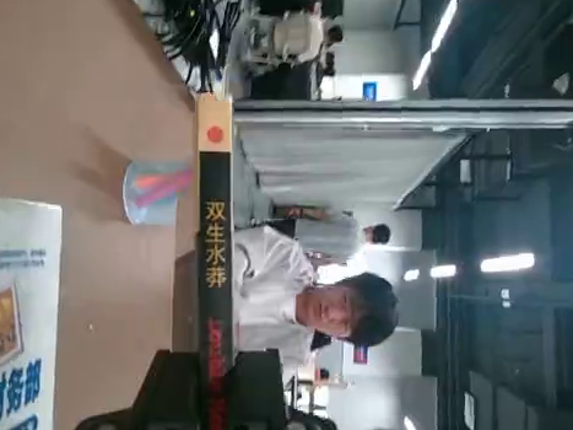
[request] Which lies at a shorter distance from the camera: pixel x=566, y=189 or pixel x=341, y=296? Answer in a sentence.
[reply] Pixel x=341, y=296 sits closer.
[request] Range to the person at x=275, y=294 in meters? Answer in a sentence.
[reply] That's 1.32 meters.
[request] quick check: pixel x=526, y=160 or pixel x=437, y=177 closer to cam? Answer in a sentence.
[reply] The nearer one is pixel x=526, y=160.
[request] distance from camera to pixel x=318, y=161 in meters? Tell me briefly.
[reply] 6.09 meters or so.
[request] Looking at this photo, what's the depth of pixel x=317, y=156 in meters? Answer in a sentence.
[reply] The depth is 5.97 meters.
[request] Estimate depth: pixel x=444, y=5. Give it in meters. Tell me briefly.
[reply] 6.12 meters or so.
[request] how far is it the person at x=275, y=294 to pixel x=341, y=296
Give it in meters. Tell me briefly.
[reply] Approximately 0.19 meters.
